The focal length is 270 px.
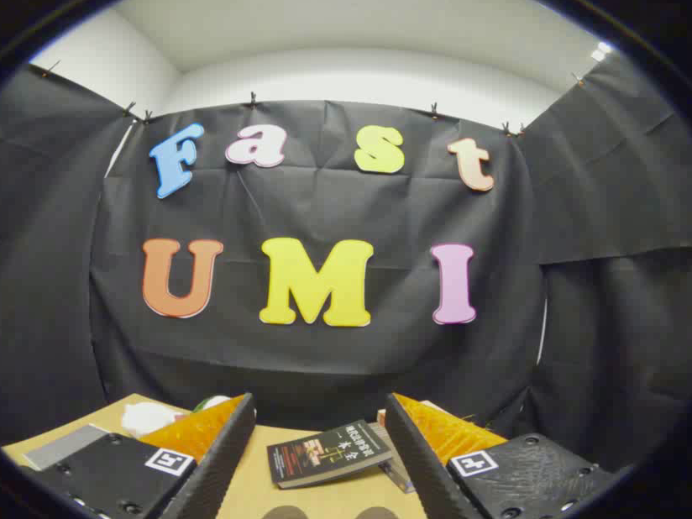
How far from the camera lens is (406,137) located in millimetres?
979

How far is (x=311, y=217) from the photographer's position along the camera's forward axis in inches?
34.25

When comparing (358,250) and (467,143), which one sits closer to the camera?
(358,250)

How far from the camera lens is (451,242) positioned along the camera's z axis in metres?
0.89

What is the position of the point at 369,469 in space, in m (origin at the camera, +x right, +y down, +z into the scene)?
(0.067, 0.562, 0.445)

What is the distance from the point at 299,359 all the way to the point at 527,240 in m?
0.99

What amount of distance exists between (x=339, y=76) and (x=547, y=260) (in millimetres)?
1327

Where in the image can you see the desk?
(324,499)

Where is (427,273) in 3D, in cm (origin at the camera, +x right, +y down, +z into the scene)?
(26.6, 4.9, 86.2)

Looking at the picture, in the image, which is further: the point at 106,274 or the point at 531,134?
the point at 531,134

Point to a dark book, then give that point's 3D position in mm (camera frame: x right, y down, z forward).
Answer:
(328, 453), at (-30, 470, 428)

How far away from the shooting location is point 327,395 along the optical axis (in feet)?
2.45

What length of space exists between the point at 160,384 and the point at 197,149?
1.05 m

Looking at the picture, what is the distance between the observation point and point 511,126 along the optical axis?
1.04 m

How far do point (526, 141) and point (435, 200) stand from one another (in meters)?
0.67

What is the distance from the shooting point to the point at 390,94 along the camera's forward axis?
1.03 meters

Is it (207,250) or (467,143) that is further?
(467,143)

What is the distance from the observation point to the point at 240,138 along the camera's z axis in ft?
3.05

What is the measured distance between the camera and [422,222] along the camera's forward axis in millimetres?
900
